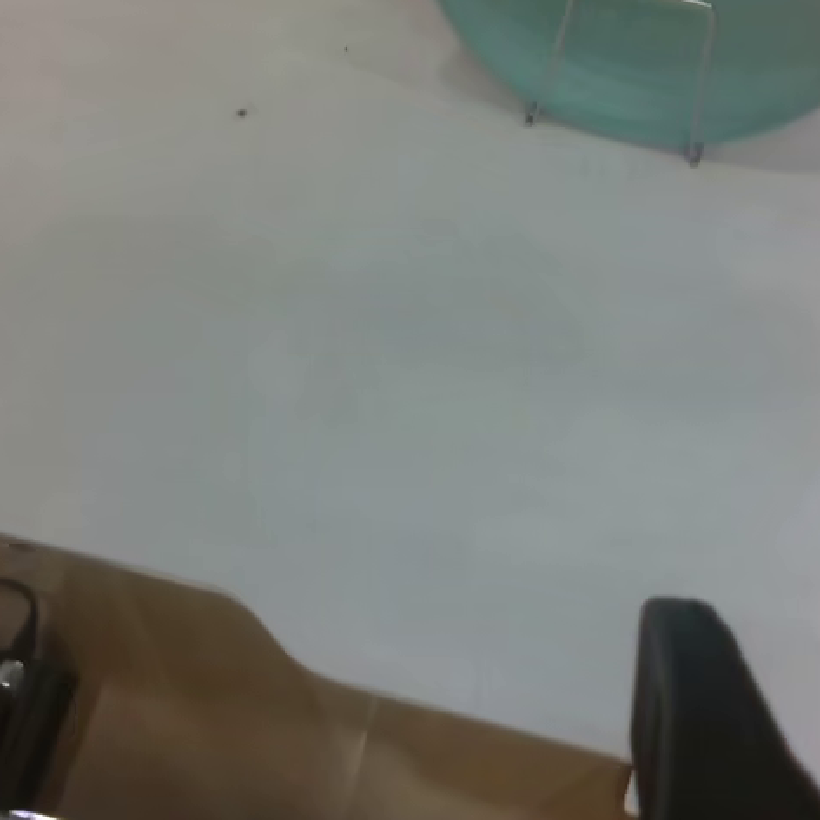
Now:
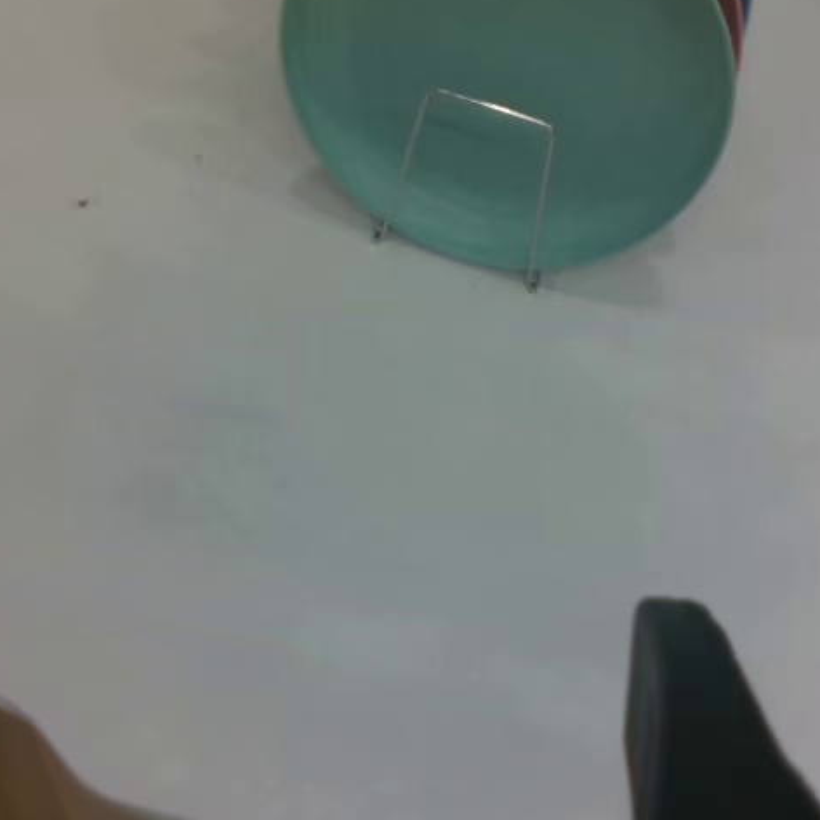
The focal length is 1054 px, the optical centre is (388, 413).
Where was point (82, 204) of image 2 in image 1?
[241, 113]
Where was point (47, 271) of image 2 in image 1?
[214, 188]
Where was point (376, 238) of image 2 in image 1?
[528, 123]
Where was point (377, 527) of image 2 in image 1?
[541, 425]
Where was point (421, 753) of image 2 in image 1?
[590, 636]
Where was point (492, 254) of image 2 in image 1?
[650, 129]
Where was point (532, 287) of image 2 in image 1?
[693, 162]
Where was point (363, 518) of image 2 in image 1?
[527, 417]
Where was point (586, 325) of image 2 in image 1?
[751, 199]
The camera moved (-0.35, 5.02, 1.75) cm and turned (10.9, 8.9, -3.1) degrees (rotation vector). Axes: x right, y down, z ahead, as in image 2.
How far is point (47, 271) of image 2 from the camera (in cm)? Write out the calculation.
Same point in image 1: (214, 188)
Lens distortion: small
With the camera's turn undone = (214, 188) rotated by (-10.9, -8.9, 3.1) degrees = (53, 374)
Shift in y = 374 - 271 = 103 px
Pixels from centre = 374 - 413 = -39 px
Depth = (focal length * move down - pixels from centre * move ahead) / shift = (1054 * 5.02 - (-39) * 1.75) / 103 = (5291.08 - (-68.25)) / 103 = 5359.33 / 103 = 52.0 cm
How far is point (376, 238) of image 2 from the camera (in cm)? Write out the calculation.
Same point in image 1: (528, 123)
Lens distortion: small
With the camera's turn undone = (528, 123) rotated by (-10.9, -8.9, 3.1) degrees = (371, 336)
Shift in y = 336 - 238 = 98 px
Pixels from centre = 336 - 413 = -77 px
Depth = (focal length * move down - pixels from centre * move ahead) / shift = (1054 * 5.02 - (-77) * 1.75) / 98 = (5291.08 - (-134.75)) / 98 = 5425.83 / 98 = 55.4 cm
